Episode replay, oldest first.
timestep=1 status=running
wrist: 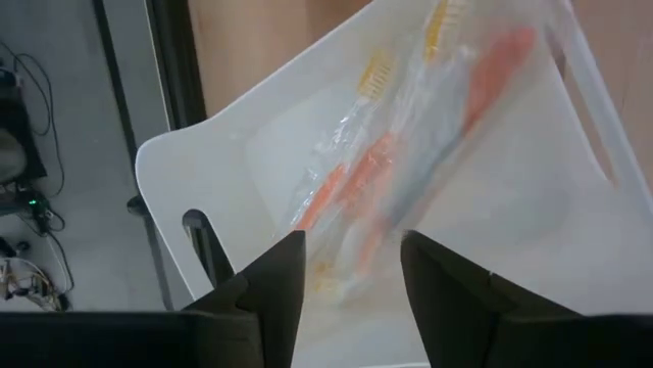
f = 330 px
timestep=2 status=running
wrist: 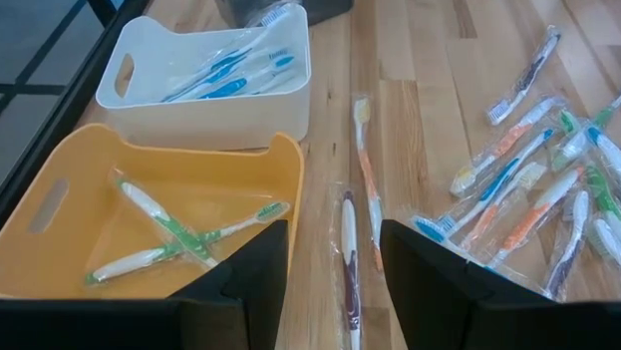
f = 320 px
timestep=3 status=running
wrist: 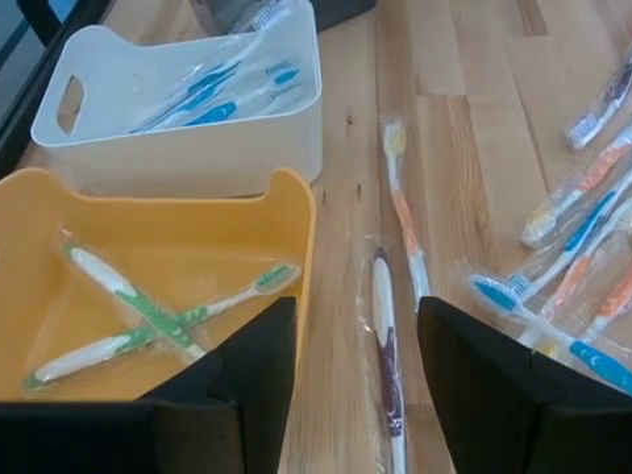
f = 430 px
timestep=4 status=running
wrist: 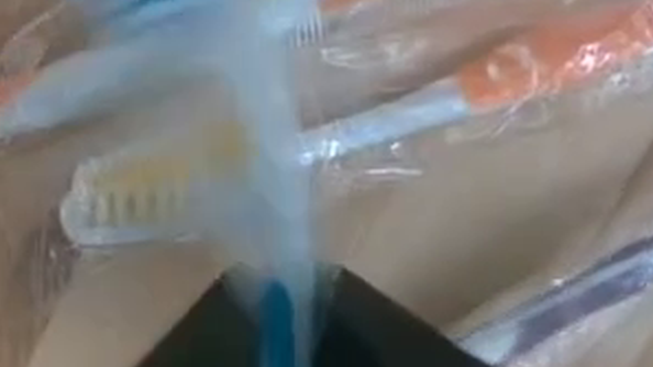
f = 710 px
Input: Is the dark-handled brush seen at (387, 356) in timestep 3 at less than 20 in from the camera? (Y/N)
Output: Y.
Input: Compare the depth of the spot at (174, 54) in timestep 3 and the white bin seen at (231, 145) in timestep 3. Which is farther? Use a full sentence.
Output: Looking at the spot at (174, 54) in timestep 3 and the white bin seen at (231, 145) in timestep 3, the one further back is the spot at (174, 54) in timestep 3.
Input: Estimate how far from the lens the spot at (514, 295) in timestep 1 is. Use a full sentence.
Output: The range from the camera to the spot at (514, 295) in timestep 1 is 2.5 in.
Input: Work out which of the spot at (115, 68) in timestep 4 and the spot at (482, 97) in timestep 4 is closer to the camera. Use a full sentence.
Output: Between the spot at (115, 68) in timestep 4 and the spot at (482, 97) in timestep 4, the one that comes first in depth is the spot at (115, 68) in timestep 4.
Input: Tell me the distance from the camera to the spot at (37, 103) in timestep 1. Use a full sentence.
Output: Looking through the camera, the spot at (37, 103) in timestep 1 is about 77.4 in away.
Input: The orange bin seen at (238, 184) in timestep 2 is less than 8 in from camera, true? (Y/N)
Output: N.
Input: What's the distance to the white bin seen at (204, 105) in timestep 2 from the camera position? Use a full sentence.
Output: Looking through the camera, the white bin seen at (204, 105) in timestep 2 is about 10.8 in away.
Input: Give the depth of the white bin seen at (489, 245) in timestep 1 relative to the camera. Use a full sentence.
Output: The white bin seen at (489, 245) in timestep 1 sits 7.1 in from the camera.
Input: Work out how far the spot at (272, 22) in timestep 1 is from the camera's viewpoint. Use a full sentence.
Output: From the lens, the spot at (272, 22) in timestep 1 is about 8.1 in away.
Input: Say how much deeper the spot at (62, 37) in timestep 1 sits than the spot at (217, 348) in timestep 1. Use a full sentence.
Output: With the spot at (217, 348) in timestep 1 set to zero depth, the spot at (62, 37) in timestep 1 sits at 65.7 in.
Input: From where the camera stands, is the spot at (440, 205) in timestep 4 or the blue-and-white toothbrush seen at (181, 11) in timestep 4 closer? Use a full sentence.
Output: Measured from the camera, the closer of the spot at (440, 205) in timestep 4 and the blue-and-white toothbrush seen at (181, 11) in timestep 4 is the blue-and-white toothbrush seen at (181, 11) in timestep 4.
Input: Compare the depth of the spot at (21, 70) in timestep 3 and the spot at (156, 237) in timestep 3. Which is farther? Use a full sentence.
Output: Given the spot at (21, 70) in timestep 3 and the spot at (156, 237) in timestep 3, the farther one from the lens is the spot at (21, 70) in timestep 3.
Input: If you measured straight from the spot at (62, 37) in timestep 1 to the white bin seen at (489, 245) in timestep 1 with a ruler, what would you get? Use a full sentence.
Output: Measured in 3D, the distance from the spot at (62, 37) in timestep 1 to the white bin seen at (489, 245) in timestep 1 is 89.5 in.
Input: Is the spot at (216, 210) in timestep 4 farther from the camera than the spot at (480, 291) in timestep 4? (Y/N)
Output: N.
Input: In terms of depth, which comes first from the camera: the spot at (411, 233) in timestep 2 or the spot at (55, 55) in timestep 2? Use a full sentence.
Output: Looking at the spot at (411, 233) in timestep 2 and the spot at (55, 55) in timestep 2, what sits nearer the lens is the spot at (411, 233) in timestep 2.
